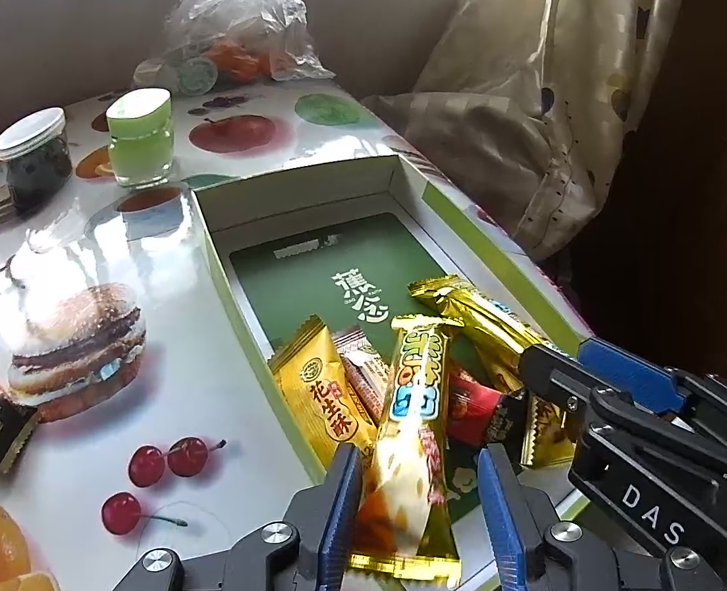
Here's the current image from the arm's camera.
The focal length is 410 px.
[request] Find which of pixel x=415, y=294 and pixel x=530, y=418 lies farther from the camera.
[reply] pixel x=415, y=294
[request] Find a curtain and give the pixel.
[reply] x=525, y=75
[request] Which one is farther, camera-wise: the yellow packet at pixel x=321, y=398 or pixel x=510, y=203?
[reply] pixel x=510, y=203
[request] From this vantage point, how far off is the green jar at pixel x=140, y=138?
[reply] 25.2 centimeters
